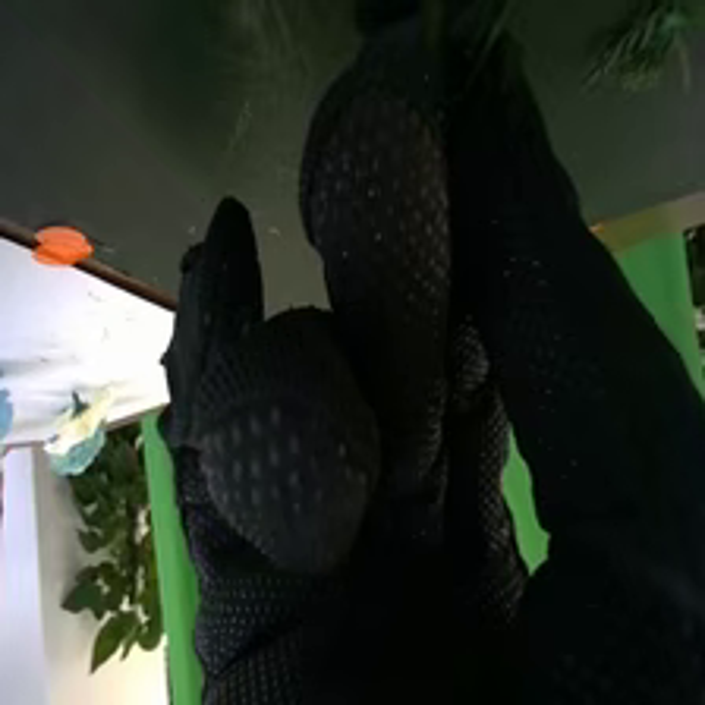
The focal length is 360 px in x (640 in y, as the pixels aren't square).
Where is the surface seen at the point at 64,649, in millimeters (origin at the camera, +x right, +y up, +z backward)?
(-2034, -1175, -2461)

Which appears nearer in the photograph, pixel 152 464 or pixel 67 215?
pixel 67 215

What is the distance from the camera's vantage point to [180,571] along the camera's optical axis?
4.396 feet

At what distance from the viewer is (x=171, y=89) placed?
8.7cm

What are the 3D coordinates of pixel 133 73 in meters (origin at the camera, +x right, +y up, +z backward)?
(-0.052, 0.036, -0.082)

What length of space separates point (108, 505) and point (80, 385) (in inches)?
117.90

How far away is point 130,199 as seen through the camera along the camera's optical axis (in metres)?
0.115

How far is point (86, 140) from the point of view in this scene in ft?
0.306

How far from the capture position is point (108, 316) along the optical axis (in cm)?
18.0

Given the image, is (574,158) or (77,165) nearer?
(77,165)

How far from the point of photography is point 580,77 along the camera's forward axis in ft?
0.409

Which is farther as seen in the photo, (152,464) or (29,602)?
(29,602)

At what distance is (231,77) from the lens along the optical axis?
0.291 ft

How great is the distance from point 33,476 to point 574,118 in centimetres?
327.7

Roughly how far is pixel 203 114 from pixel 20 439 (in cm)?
37.7

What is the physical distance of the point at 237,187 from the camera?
0.123 m

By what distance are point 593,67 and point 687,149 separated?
0.454 ft

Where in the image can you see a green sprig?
(643, 45)
